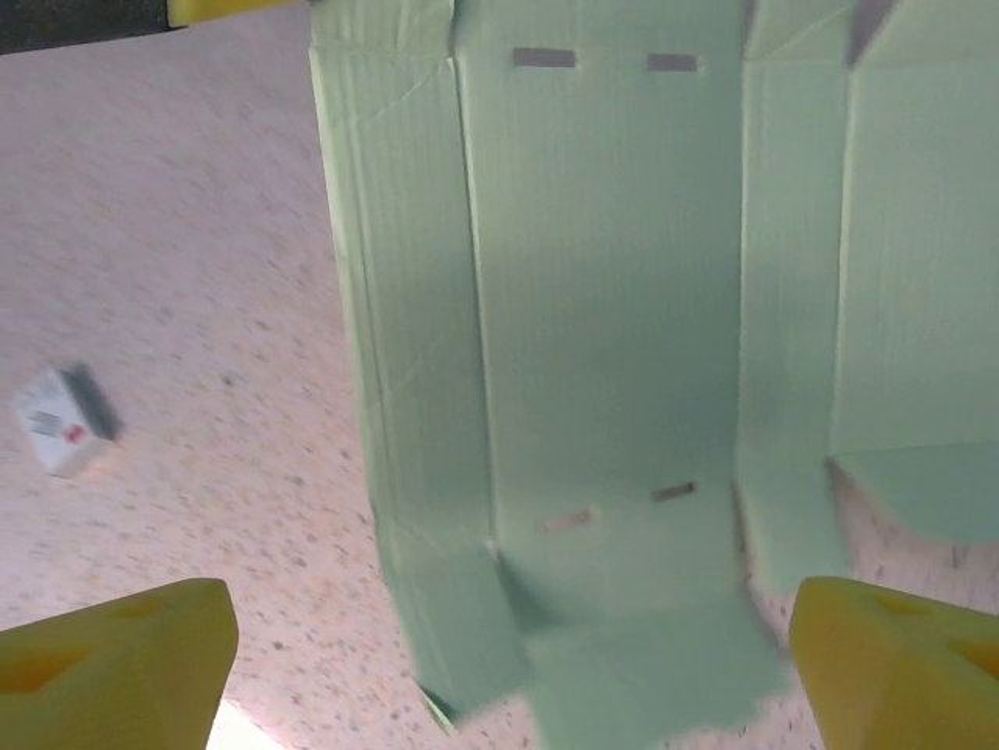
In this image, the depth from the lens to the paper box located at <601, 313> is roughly 19 cm.
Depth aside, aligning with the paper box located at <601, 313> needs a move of 3 cm right and 1 cm up.
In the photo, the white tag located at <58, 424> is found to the left of the gripper.
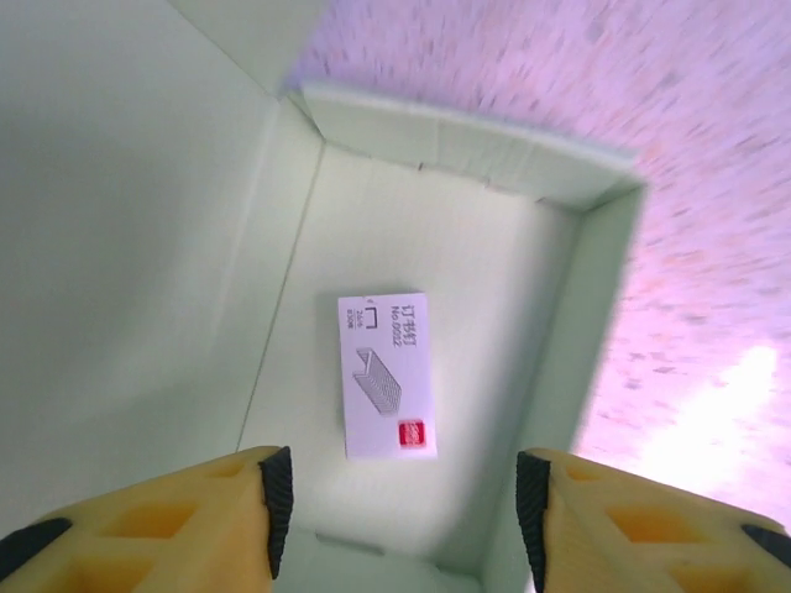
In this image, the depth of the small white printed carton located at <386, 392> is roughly 16 cm.
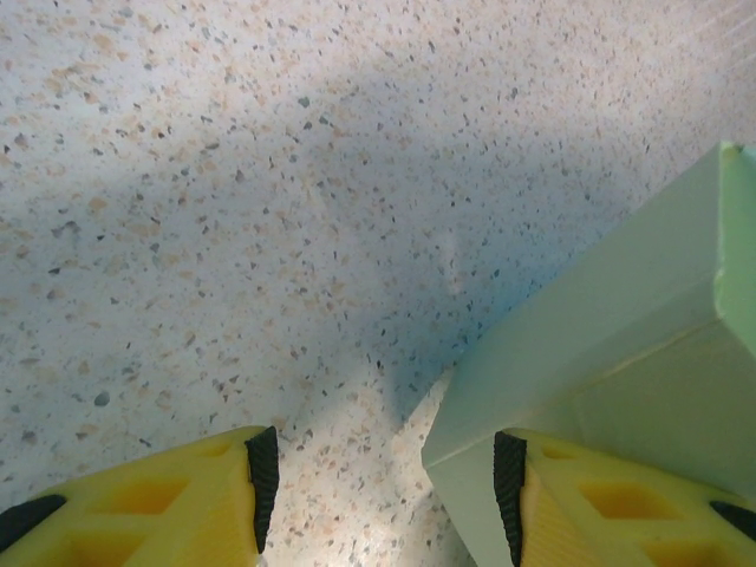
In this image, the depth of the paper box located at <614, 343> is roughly 8 cm.
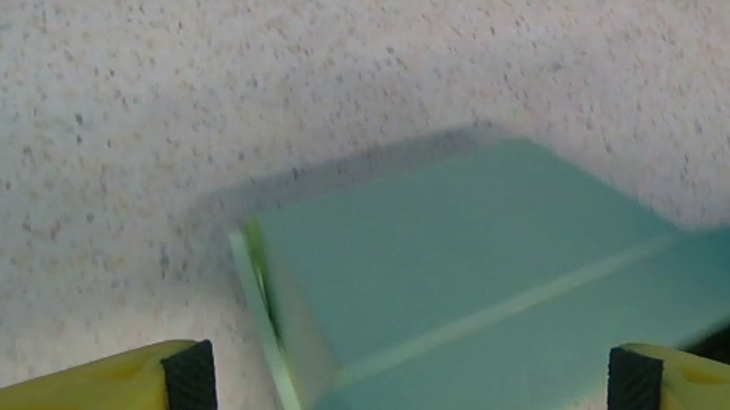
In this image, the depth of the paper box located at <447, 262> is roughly 22 cm.
